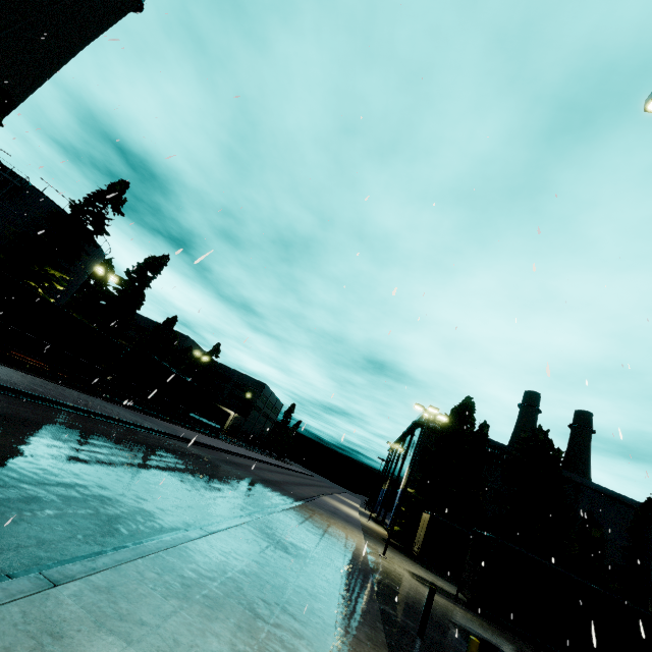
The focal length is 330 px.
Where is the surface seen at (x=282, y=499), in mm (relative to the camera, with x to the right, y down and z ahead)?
(-3175, 12738, 23906)

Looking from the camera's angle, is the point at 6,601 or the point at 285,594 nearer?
the point at 6,601

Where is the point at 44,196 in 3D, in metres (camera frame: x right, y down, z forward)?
(-27.65, -12.75, 32.00)

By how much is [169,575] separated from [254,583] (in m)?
2.22

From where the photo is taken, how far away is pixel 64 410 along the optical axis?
16.2 metres

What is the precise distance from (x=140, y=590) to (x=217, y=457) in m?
25.9

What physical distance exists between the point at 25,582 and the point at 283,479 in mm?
41128

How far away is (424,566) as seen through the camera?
25828mm

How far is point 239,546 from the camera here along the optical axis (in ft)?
29.6

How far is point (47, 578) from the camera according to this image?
425 centimetres

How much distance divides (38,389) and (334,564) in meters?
16.6

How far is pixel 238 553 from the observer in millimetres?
8477

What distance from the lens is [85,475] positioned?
9281 mm

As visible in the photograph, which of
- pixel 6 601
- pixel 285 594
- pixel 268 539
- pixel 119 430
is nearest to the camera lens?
pixel 6 601

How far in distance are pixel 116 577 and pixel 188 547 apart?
257 cm

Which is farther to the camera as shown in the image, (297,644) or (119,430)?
(119,430)

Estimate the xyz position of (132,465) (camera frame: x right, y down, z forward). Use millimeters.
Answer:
(-7601, 5475, 12836)

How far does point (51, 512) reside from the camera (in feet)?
21.2

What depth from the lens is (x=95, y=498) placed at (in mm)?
8109

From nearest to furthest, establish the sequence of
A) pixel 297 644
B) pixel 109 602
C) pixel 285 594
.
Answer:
pixel 109 602, pixel 297 644, pixel 285 594

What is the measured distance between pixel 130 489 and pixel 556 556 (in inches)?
1323

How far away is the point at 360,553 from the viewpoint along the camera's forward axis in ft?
55.2

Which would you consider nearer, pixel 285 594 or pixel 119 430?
pixel 285 594
